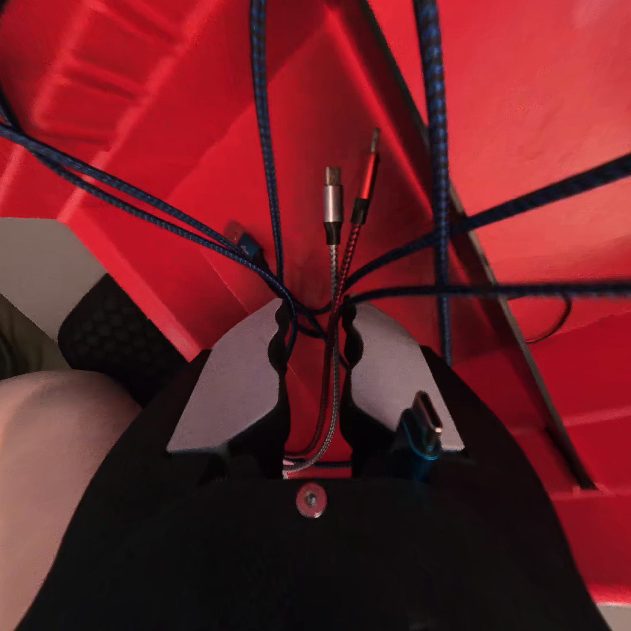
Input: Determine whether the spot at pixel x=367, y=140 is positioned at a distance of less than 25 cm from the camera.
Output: yes
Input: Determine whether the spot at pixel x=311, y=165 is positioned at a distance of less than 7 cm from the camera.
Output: no
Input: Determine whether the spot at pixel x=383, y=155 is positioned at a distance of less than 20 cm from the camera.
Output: yes
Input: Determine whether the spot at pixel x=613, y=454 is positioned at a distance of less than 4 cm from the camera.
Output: no
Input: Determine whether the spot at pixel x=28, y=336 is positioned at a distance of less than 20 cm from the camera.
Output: no
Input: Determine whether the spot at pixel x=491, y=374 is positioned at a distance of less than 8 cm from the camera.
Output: no
